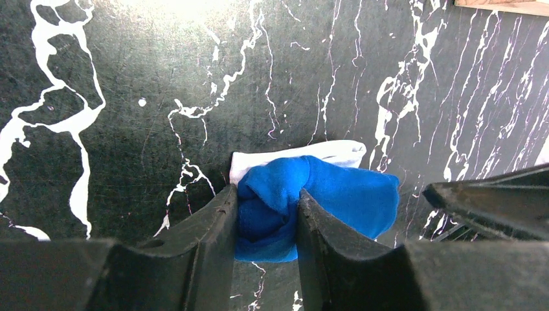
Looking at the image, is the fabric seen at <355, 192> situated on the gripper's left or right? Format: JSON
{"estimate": "right"}
